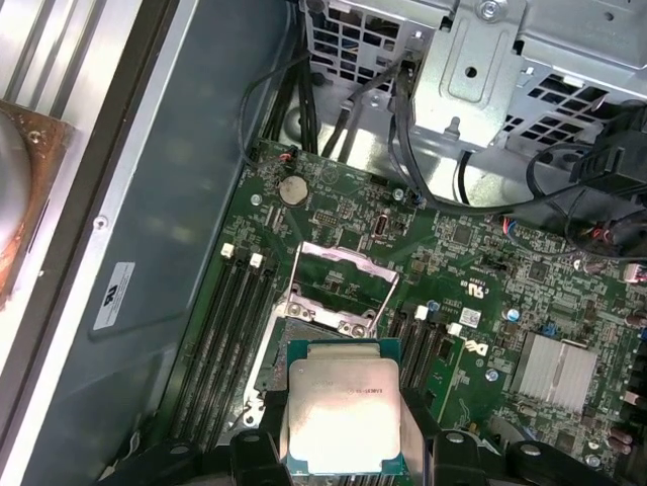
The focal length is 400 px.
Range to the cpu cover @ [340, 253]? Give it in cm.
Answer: 28.0
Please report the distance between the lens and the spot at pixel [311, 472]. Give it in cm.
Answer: 15.5
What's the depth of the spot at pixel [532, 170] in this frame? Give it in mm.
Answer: 271
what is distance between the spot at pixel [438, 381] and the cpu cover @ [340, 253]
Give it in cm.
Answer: 11.0
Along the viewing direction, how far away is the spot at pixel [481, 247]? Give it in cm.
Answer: 28.2
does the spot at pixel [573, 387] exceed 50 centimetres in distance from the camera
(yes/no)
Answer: no
